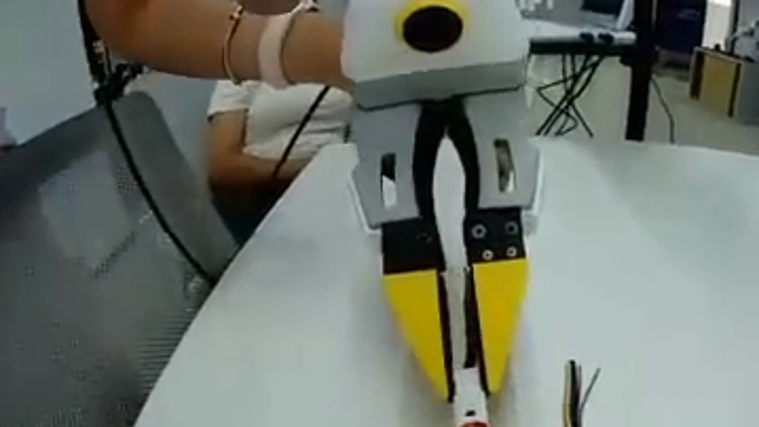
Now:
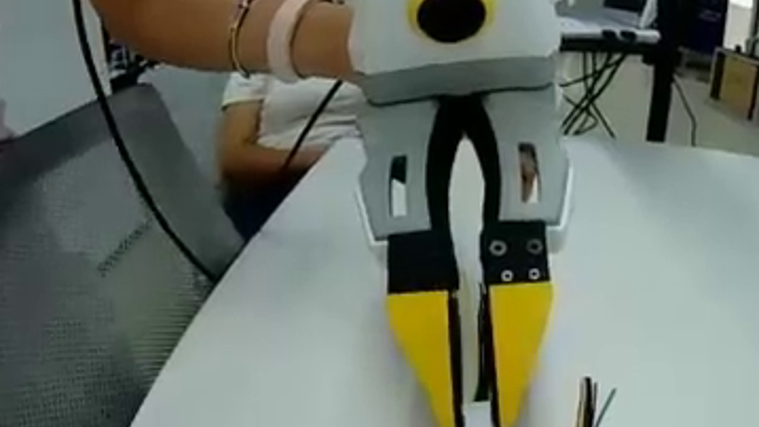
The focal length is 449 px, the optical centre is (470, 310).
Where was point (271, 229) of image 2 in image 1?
[265, 231]
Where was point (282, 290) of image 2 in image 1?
[277, 289]
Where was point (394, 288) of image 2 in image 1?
[388, 270]
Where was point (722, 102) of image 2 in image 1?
[701, 100]
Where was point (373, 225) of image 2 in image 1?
[367, 215]
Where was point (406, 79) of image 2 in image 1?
[393, 85]
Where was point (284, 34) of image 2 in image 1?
[274, 45]
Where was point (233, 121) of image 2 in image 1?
[219, 130]
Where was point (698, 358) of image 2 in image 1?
[681, 342]
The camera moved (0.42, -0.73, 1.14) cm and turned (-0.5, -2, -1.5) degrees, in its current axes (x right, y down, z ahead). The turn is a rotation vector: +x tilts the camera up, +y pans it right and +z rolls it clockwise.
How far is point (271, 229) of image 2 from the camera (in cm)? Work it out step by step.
In image 1: (265, 231)
Lens distortion: too large to triangulate
Depth by eye ≈ 36.4 cm
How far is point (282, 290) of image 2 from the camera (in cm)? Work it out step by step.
In image 1: (277, 289)
Lens distortion: too large to triangulate
Depth by eye ≈ 29.0 cm
